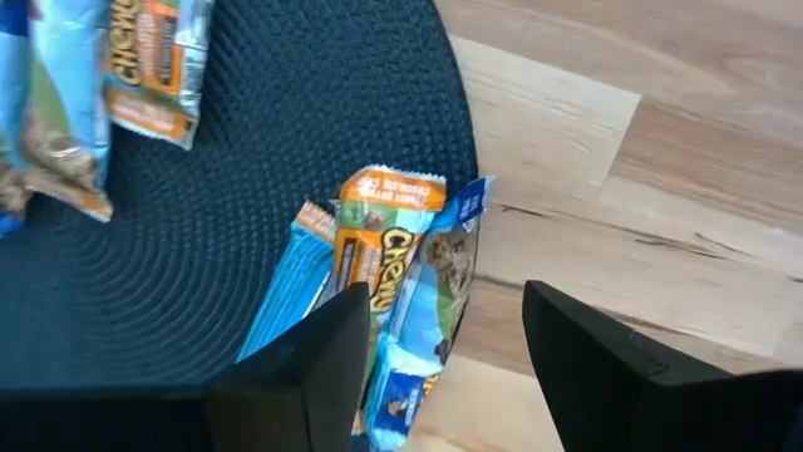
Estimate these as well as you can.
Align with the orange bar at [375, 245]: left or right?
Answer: left
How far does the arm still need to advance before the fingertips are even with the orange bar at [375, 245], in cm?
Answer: 4.2
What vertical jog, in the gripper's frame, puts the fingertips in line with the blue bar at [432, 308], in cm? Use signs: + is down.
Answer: 2.9
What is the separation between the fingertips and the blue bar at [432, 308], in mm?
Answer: 50
